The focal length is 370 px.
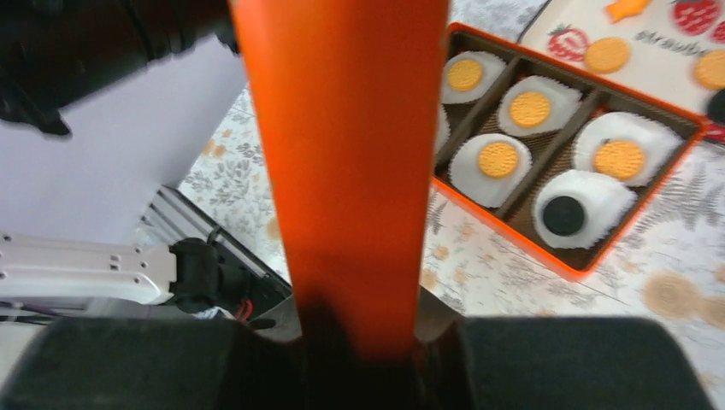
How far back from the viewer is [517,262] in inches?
17.28

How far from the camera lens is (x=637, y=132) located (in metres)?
0.430

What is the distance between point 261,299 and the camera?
0.109 m

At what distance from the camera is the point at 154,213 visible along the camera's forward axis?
711 mm

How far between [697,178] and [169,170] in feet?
2.702

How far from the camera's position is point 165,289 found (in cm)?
41.6

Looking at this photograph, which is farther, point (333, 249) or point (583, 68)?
point (583, 68)

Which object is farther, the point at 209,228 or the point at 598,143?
the point at 209,228

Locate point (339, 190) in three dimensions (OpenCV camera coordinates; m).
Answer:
(-0.004, -0.003, 0.062)

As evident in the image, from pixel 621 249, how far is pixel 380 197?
0.441 metres

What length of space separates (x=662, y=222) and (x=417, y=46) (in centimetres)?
46.7

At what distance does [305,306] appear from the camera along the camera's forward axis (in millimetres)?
78

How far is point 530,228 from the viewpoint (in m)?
0.444

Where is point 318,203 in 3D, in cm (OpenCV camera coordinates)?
(-0.8, -0.1, 6.4)

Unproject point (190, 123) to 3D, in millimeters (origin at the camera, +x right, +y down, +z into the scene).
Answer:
(-343, -168, 718)

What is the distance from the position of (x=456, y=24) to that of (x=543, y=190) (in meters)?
0.273

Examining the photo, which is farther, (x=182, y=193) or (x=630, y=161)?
(x=182, y=193)

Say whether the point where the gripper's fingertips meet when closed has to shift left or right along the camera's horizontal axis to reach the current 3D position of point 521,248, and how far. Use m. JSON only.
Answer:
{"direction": "right", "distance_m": 0.187}

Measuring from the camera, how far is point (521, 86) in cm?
50.0

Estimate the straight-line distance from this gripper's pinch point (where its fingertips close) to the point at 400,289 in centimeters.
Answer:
7.4

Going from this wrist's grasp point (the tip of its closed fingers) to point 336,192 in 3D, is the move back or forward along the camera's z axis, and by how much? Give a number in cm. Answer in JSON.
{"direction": "back", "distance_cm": 8.7}

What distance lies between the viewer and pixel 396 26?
0.048 meters

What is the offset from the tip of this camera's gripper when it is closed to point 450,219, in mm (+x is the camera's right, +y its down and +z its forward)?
(112, -4, 336)

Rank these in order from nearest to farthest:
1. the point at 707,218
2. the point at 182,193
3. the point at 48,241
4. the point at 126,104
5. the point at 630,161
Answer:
1. the point at 48,241
2. the point at 707,218
3. the point at 630,161
4. the point at 126,104
5. the point at 182,193

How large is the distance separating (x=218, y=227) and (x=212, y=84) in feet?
0.952

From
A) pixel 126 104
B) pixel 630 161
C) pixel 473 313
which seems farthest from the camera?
pixel 126 104

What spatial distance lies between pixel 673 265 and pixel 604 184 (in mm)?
106
